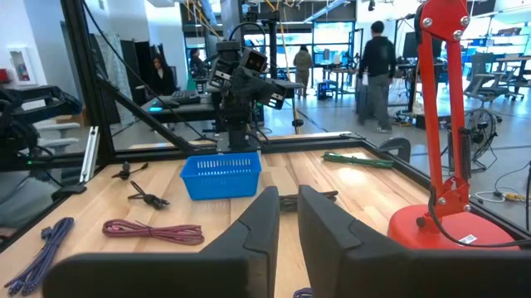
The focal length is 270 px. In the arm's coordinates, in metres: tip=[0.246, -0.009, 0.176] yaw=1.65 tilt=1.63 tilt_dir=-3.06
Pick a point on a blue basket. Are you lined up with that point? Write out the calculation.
Blue basket: at (220, 176)
Where the gripper would land if lowered vertically: below the picture
Offset right in the picture ~ -0.095 m
Offset up in the picture ~ 0.363 m
Picture right, in the arm's axes = (cos(yaw), sin(yaw)) = (cos(1.65), sin(1.65)) = (-0.079, 0.997)
Picture up, in the arm's axes = (-sin(yaw), cos(yaw)) = (-0.997, -0.079)
Move = offset right * picture right + offset up * picture up = -0.095 * (-0.079, 0.997) + 0.363 * (-0.997, -0.079) = (-0.354, -0.123) m
New position = tip + move = (0.246, -0.009) + (-0.354, -0.123) = (-0.108, -0.132) m
Distance to move = sqrt((-0.354)**2 + (-0.123)**2) = 0.375 m
Lined up (within 0.02 m)? 0.375 >= 0.02, so no
